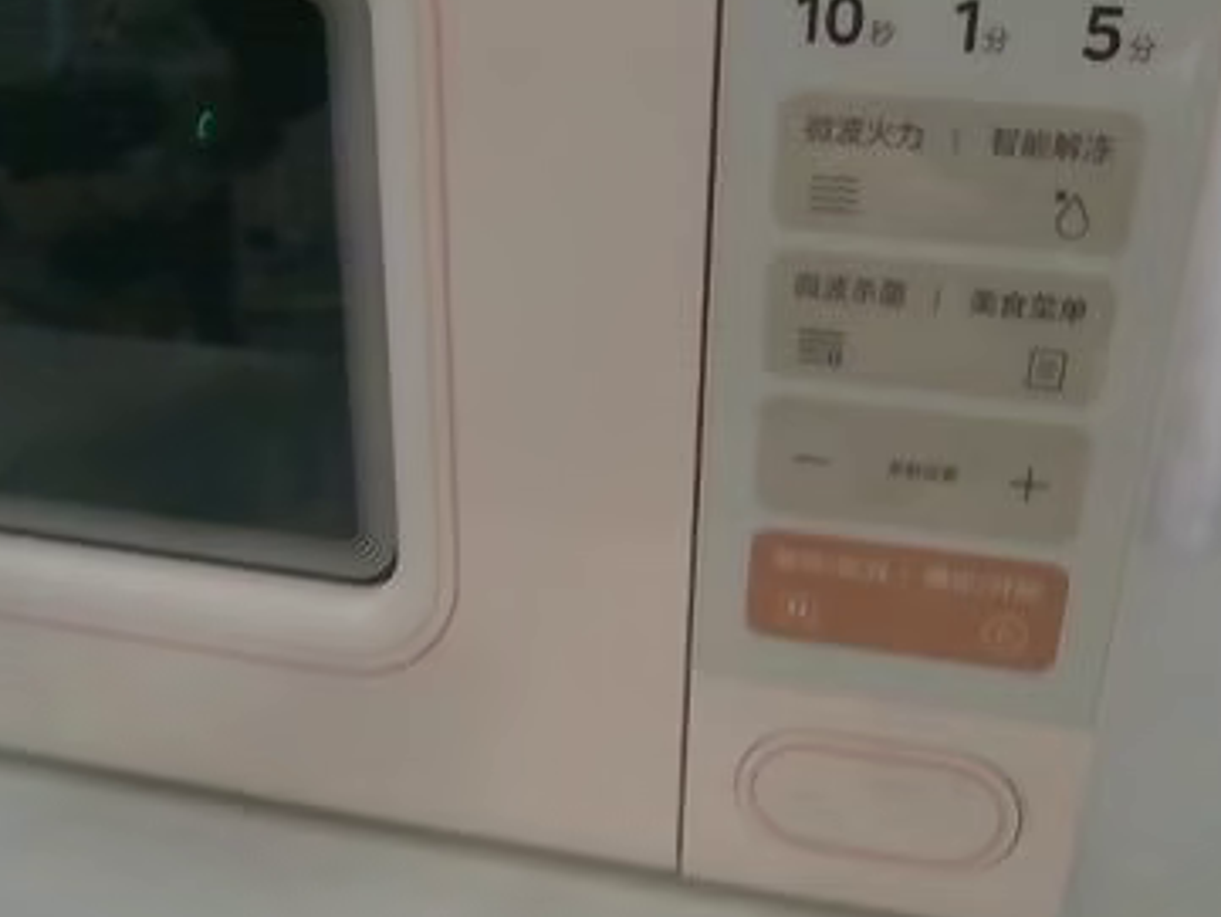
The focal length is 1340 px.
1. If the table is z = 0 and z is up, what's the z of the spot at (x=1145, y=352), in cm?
14.2 centimetres
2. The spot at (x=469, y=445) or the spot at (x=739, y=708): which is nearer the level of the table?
the spot at (x=739, y=708)
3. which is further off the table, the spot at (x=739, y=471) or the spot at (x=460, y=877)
the spot at (x=739, y=471)
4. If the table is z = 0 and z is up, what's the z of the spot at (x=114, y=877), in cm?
0.0 centimetres
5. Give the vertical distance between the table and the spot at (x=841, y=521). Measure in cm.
10.4 centimetres
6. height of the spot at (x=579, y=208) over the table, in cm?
15.5 centimetres
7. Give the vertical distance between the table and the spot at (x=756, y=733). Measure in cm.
5.5 centimetres
